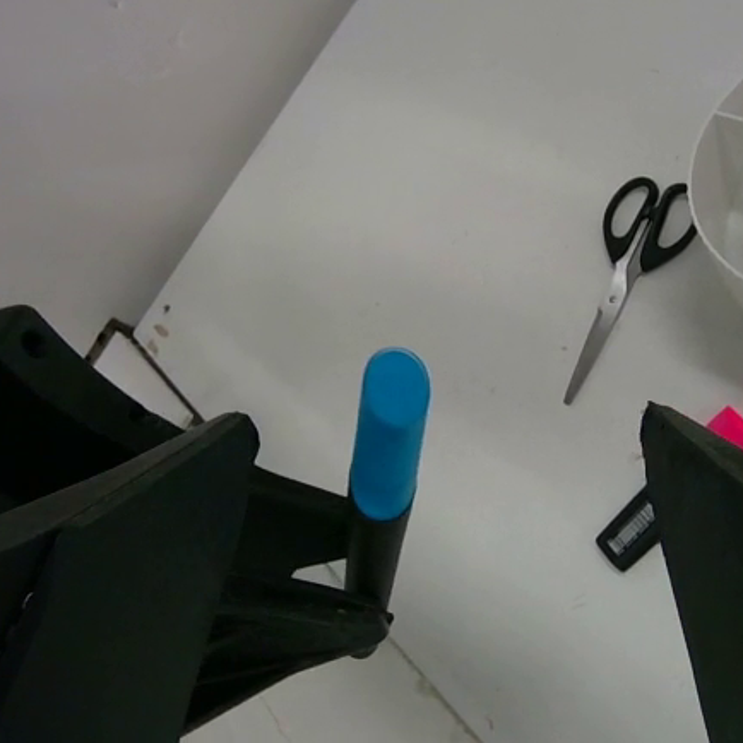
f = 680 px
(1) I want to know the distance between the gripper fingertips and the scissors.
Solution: 12.4 inches
